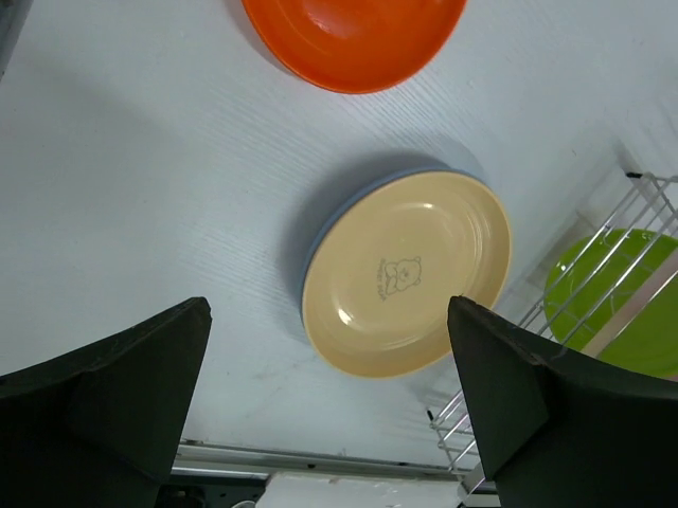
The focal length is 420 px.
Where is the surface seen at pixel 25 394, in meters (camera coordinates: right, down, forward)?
(-0.050, 0.021, 0.065)

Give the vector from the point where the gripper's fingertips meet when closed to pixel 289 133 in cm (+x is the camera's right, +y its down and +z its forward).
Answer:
(-3.0, -10.2, 13.1)

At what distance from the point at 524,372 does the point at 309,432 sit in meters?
0.414

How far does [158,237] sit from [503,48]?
286 mm

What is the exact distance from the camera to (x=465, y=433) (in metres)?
0.585

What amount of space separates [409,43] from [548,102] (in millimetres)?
151

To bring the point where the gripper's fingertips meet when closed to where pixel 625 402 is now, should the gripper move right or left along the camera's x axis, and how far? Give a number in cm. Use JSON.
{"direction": "right", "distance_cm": 4.4}

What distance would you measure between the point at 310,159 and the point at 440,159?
0.110 m

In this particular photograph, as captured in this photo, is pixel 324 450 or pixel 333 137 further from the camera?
pixel 324 450

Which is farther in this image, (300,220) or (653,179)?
(653,179)

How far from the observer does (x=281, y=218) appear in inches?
12.22

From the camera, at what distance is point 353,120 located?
0.292 m

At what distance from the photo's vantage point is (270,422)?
0.424m

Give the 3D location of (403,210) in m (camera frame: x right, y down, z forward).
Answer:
(0.048, -0.039, 0.328)

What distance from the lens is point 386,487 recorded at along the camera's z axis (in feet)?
1.917

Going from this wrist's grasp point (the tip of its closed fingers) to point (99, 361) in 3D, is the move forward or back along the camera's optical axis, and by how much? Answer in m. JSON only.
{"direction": "back", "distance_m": 0.062}

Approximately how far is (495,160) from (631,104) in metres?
0.155

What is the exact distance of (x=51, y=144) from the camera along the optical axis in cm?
23.3

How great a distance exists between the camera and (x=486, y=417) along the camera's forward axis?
0.108 metres

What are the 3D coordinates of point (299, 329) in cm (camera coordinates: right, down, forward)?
(-3.9, 6.3, 37.4)

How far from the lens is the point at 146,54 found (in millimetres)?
228

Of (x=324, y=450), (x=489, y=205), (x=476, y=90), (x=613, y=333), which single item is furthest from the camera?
(x=324, y=450)

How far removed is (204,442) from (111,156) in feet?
0.948

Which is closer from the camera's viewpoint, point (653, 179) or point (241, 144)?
point (241, 144)

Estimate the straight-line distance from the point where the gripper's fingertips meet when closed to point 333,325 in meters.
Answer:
0.211

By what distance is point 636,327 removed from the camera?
0.401 m

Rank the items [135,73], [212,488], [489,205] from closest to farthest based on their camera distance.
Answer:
1. [135,73]
2. [489,205]
3. [212,488]
